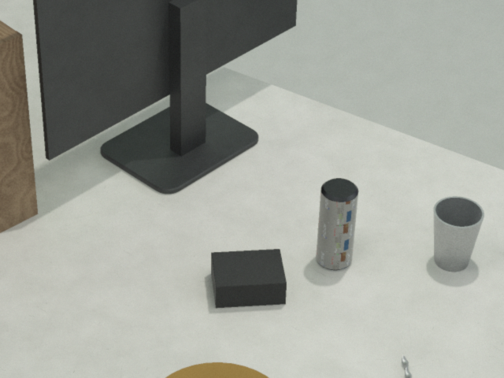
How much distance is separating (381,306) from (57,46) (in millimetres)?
578

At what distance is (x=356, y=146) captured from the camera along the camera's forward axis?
7.336 feet

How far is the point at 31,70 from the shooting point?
238.8cm

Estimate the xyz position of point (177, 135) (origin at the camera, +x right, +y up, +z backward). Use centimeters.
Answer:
(-11.7, 8.5, -216.7)

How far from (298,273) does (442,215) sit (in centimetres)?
22.6

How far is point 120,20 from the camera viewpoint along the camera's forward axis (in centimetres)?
197.4

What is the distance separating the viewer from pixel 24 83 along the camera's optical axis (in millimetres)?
1931

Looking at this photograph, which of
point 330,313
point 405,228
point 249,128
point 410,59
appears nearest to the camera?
point 330,313

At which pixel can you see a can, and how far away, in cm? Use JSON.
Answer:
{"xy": [336, 224], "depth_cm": 193.6}

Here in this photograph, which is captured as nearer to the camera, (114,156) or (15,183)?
(15,183)

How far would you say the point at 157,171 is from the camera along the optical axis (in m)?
2.154

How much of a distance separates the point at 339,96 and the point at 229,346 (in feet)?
7.373

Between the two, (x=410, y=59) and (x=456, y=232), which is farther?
(x=410, y=59)

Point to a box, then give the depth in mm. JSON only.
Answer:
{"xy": [248, 278], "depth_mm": 1915}

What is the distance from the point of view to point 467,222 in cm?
200.1

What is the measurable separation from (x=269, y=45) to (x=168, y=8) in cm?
222.9

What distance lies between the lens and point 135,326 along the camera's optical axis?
74.44 inches

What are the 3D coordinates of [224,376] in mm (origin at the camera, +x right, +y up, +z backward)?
(-36, -245, -1803)

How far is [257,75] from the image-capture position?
4.119 metres
